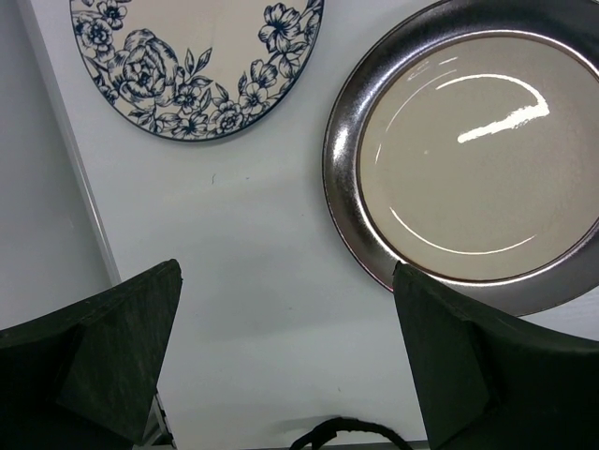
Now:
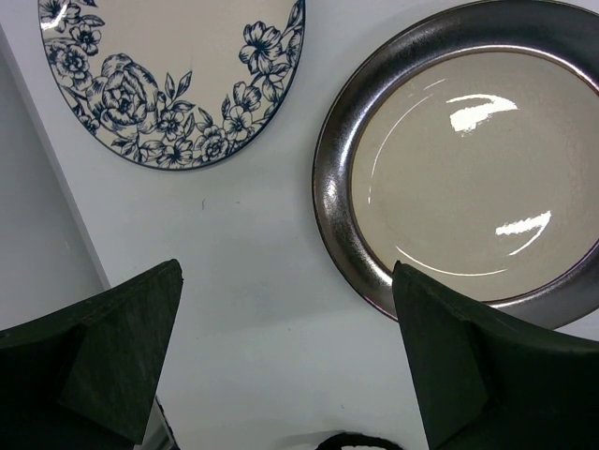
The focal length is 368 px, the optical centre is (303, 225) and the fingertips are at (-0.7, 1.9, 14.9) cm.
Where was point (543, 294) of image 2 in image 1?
[544, 272]
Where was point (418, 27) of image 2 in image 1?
[431, 10]
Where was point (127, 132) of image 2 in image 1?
[145, 104]
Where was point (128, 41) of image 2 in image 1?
[152, 18]
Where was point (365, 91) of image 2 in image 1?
[378, 69]
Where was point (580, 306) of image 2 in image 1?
[580, 284]
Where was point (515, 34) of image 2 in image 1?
[523, 19]
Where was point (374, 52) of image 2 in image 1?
[388, 33]
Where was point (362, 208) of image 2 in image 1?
[370, 184]
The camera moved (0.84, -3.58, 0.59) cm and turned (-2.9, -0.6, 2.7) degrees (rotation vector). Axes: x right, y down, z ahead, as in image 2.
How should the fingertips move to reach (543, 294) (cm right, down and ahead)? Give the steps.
Same point in image 1: (544, 272)
Lens distortion: small
With the camera's turn undone = (544, 272) rotated by (2.9, 0.6, -2.7) degrees = (550, 242)
Parallax in y = 242 - 294 = -52 px
Pixels from centre = 242 - 225 = 17 px
Depth = (focal length × move down - pixels from centre × move ahead) / parallax = (368 × (-3.58) - 17 × 0.59) / (-52) = (-1317.44 - 10.03) / (-52) = -1327.47 / (-52) = 25.5 cm
Right of the camera ≈ 16.8 cm
Down from the camera ≈ 4.9 cm
From the fingertips = (right, down, depth) - fingertips = (16.8, 4.9, 25.5) - (-0.7, 1.9, 14.9) = (17.5, 3.0, 10.6) cm
Between the fingers? no
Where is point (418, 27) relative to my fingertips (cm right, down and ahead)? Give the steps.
Same point in image 1: (431, 10)
Lens distortion: small
With the camera's turn undone = (431, 10) rotated by (2.9, 0.6, -2.7) degrees = (428, -23)
Parallax in y = -23 - 27 = -50 px
Pixels from centre = -23 - 225 = -248 px
Depth = (focal length × move down - pixels from centre × move ahead) / parallax = (368 × (-3.58) - (-248) × 0.59) / (-50) = (-1317.44 - (-146.32)) / (-50) = -1171.12 / (-50) = 23.4 cm
Right of the camera ≈ 7.5 cm
Down from the camera ≈ -12.7 cm
From the fingertips = (right, down, depth) - fingertips = (7.5, -12.7, 23.4) - (-0.7, 1.9, 14.9) = (8.2, -14.6, 8.5) cm
Between the fingers? no
